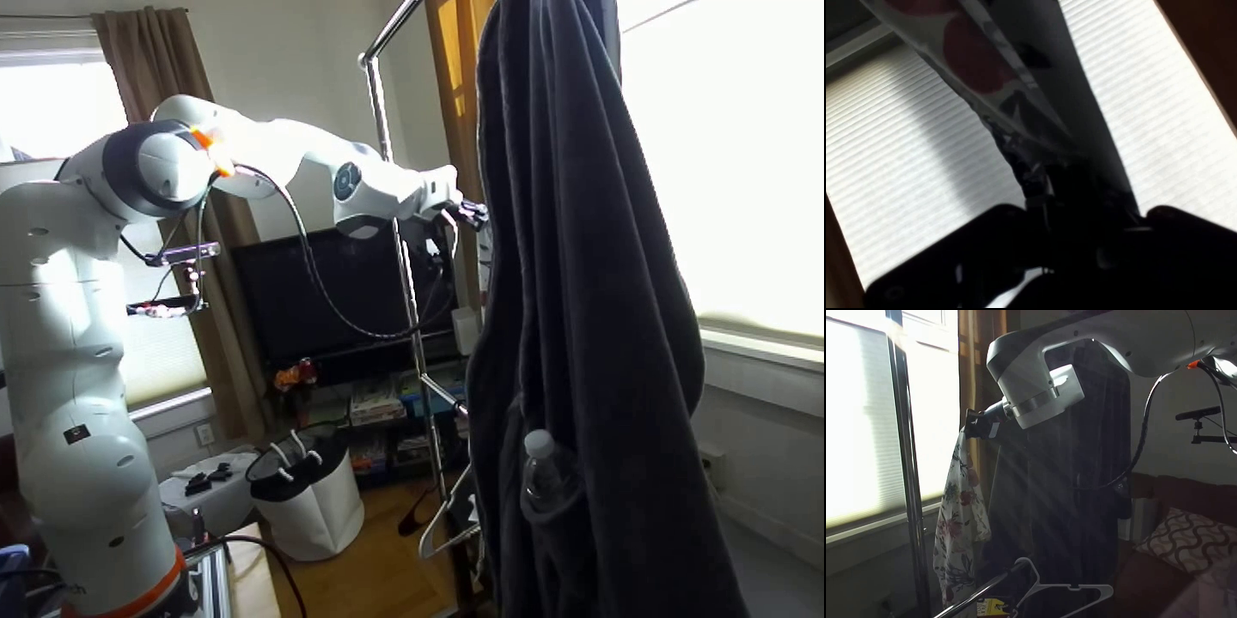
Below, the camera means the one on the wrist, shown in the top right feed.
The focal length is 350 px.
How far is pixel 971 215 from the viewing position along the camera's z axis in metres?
0.86

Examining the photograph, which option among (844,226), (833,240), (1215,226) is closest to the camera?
(1215,226)

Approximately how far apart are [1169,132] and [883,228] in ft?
2.41

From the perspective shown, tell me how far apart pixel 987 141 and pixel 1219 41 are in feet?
1.77

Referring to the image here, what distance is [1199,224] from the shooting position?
12.1 centimetres

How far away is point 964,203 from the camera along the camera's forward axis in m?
0.86

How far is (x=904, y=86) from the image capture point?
865 millimetres

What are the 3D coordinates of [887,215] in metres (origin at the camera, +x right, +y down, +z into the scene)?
(-0.363, 0.156, 0.853)

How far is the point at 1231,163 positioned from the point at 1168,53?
29.6 centimetres

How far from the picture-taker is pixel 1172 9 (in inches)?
29.06

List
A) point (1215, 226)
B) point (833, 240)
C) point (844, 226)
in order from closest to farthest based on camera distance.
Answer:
point (1215, 226), point (833, 240), point (844, 226)

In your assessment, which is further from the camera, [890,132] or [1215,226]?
[890,132]

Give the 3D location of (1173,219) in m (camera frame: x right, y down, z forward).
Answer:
(0.047, 0.022, 0.122)

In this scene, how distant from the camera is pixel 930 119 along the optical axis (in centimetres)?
86.5

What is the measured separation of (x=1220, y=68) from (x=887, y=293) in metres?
0.80

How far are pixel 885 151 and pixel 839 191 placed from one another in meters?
0.16

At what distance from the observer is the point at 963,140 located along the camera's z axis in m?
0.87

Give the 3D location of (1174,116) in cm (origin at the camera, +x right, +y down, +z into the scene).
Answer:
(33.4, -8.9, 85.8)

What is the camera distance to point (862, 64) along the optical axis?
0.86m

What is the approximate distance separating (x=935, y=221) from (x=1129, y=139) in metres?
0.51

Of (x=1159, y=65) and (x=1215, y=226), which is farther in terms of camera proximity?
(x=1159, y=65)

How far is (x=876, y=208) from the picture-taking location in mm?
852
